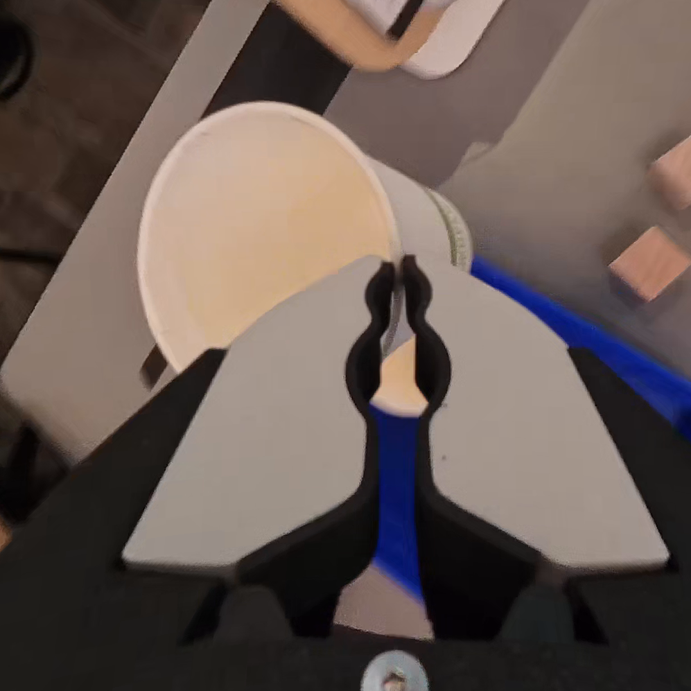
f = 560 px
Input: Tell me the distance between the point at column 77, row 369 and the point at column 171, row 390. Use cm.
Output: Around 60.0 cm.
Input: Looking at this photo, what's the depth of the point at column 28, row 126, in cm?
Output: The depth is 169.6 cm.
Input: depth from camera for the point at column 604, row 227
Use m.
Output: I'd estimate 0.424 m.
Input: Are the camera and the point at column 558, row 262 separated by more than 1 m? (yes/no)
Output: No
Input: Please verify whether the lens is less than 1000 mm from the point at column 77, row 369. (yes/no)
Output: Yes
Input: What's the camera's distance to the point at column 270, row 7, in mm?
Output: I'd estimate 537 mm.
